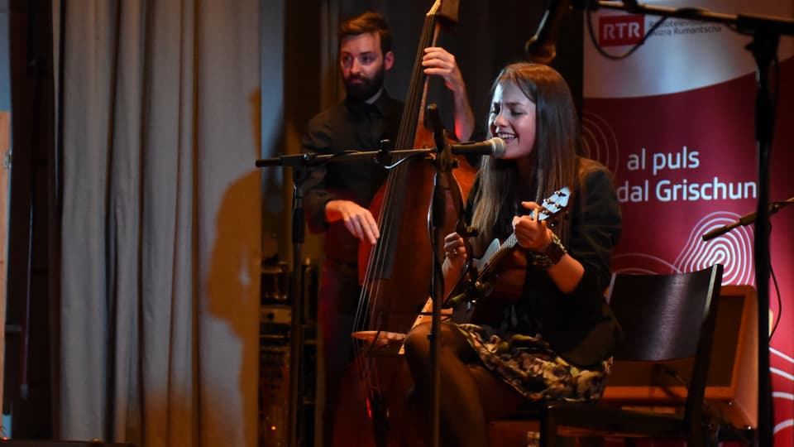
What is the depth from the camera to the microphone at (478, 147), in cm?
459.0
